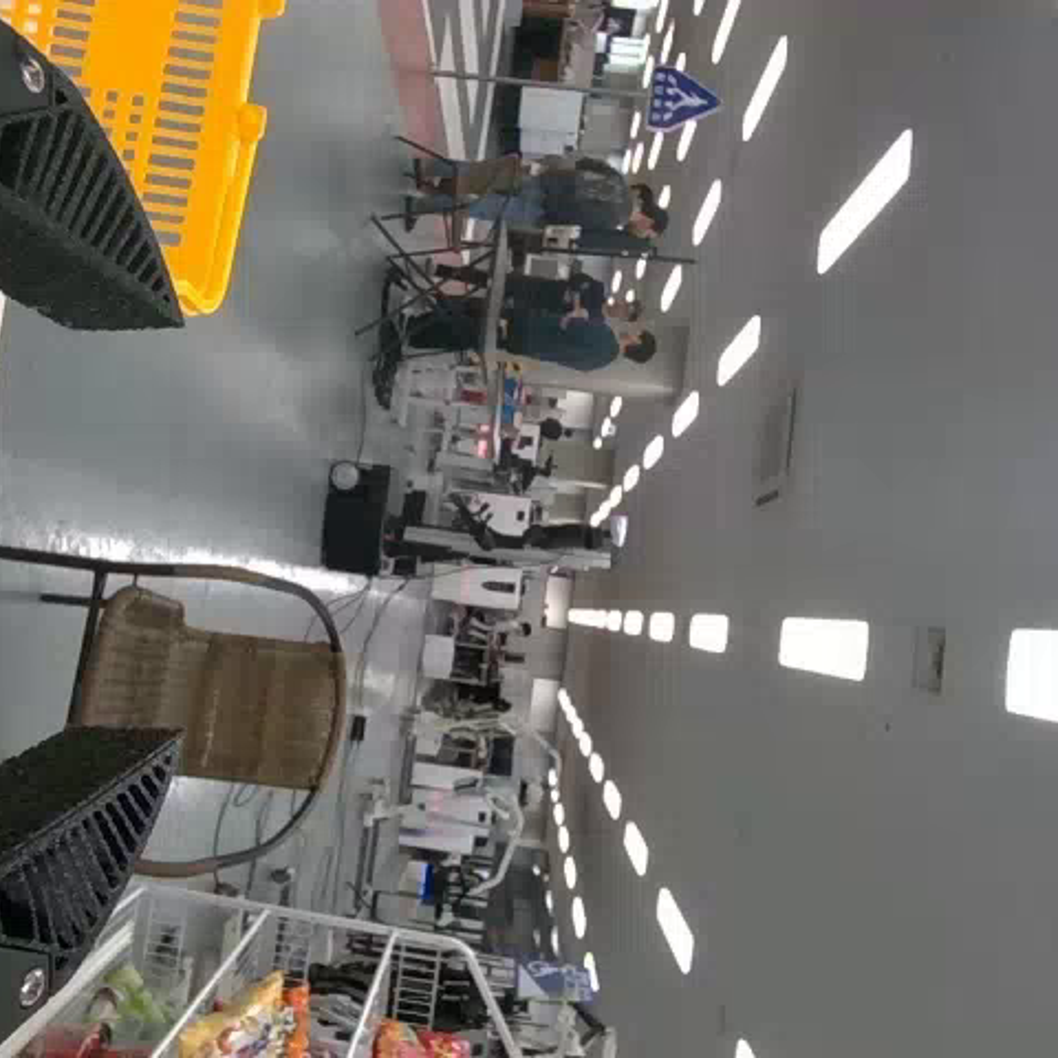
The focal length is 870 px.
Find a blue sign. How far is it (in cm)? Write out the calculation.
Location: (682, 100)
Opposite edges: (650, 97), (718, 105)
Size in the image = sqrt((718 - 650)^2 + (105 - 97)^2) = 68 px
True size: about 46.8 cm
Distance from the camera = focal length * true size / size in the image = 870 * 46.8 / 68 = 598.8 cm
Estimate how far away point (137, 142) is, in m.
0.531
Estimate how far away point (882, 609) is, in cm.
393.7
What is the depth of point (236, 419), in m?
3.137
